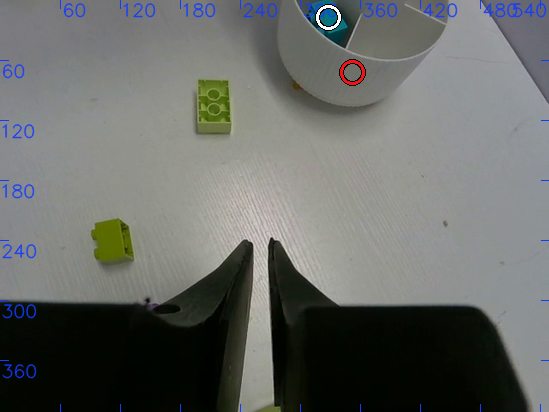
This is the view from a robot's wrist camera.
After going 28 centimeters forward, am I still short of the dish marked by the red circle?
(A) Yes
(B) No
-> (B) No
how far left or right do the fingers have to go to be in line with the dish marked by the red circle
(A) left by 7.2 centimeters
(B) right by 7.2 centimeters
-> (B) right by 7.2 centimeters
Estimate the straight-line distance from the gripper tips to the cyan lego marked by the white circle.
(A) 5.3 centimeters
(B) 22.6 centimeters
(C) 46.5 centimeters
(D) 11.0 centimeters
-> (B) 22.6 centimeters
